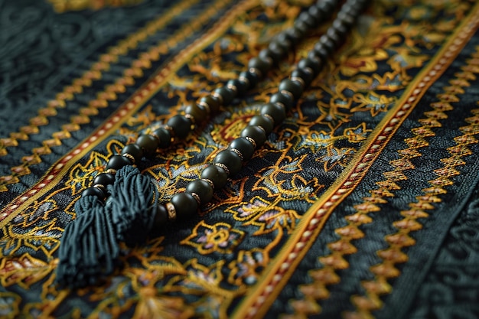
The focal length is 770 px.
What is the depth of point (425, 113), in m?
0.324
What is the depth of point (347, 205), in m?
0.280
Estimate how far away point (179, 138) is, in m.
0.331
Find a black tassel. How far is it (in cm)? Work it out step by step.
Position in the image: (105, 228)
Endpoints: (61, 284), (148, 177)
Apparent size = √((148 − 61)² + (284 − 177)²) = 138 px
Real size ≈ 4.8 cm
Distance from the camera = focal length × real size ÷ apparent size = 770 × 4.8 ÷ 138 = 26.8 cm
